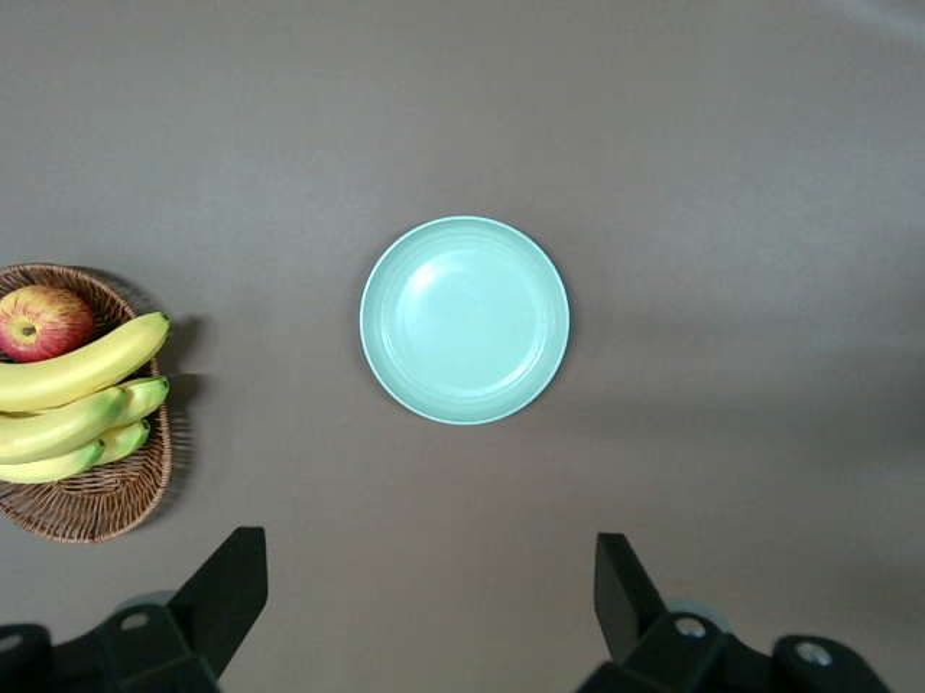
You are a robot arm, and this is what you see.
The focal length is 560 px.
I'd like to know the width of the plate near (464, 309). (in cm) -> 19.8
depth of the plate near (464, 309)
(in cm) -> 55.0
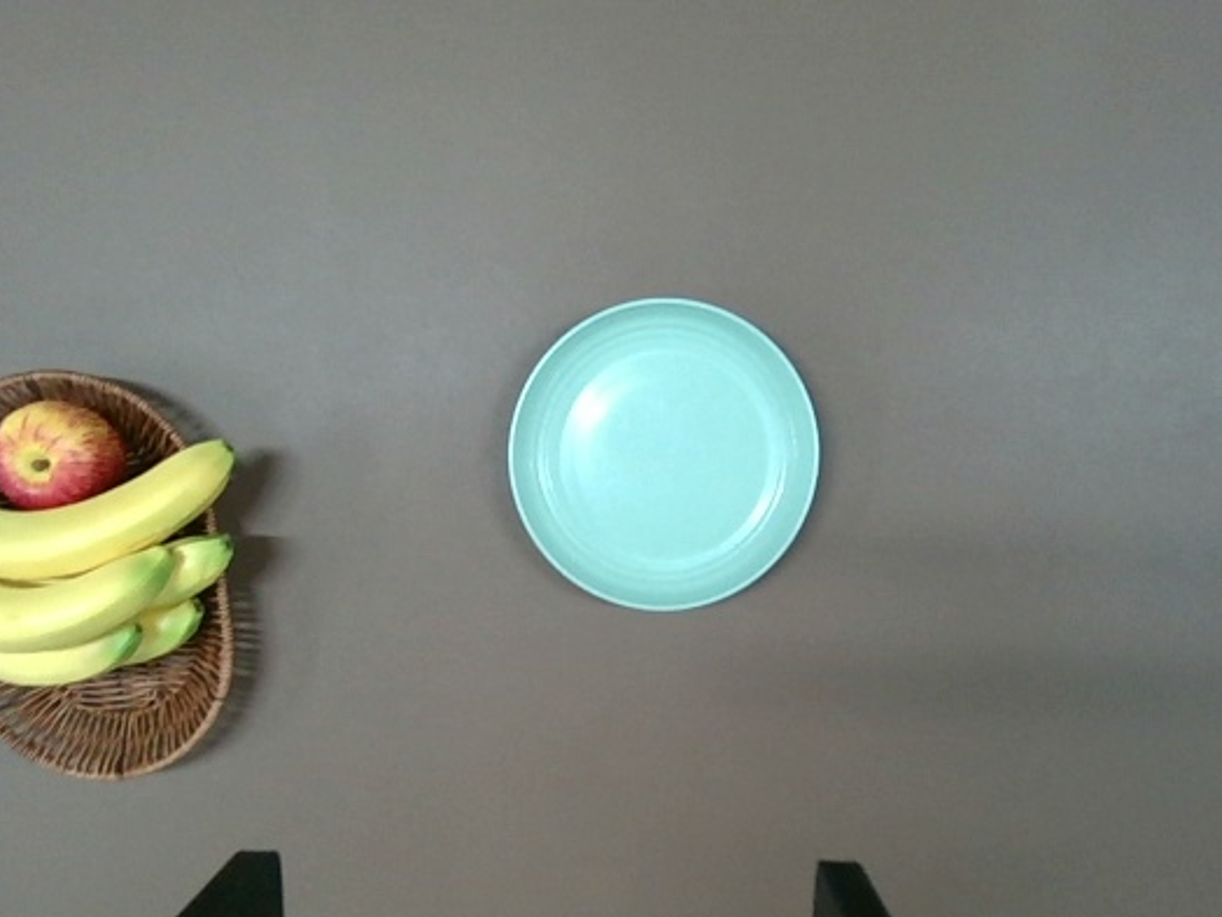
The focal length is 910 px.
depth of the plate near (663, 453)
(in cm) -> 59.9
